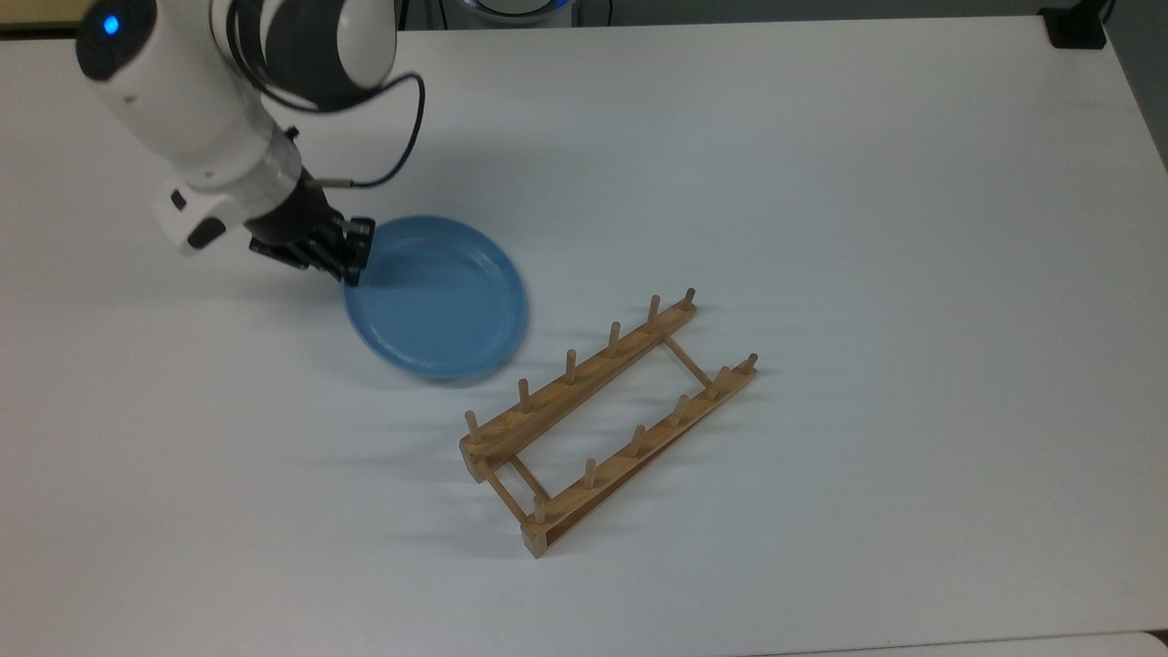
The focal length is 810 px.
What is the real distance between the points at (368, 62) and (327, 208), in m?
0.192
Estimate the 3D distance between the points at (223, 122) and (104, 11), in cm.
9.9
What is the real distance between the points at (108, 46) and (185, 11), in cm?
5.8
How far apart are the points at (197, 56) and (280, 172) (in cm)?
11.8
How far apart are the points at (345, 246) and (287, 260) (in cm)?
5.8
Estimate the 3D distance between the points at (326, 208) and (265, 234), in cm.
5.8
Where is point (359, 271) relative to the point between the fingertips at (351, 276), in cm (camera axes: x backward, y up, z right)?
1.3, 0.5, 1.2
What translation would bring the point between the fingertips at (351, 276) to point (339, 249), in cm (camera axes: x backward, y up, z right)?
4.4, 2.5, 0.1
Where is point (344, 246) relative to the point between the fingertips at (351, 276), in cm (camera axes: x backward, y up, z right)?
4.6, 2.8, 0.6
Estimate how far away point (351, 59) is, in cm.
58.1
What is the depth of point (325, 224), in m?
0.751
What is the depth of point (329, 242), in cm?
78.0
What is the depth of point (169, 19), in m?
0.549
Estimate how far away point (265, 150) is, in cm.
65.1
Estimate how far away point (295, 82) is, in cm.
59.2
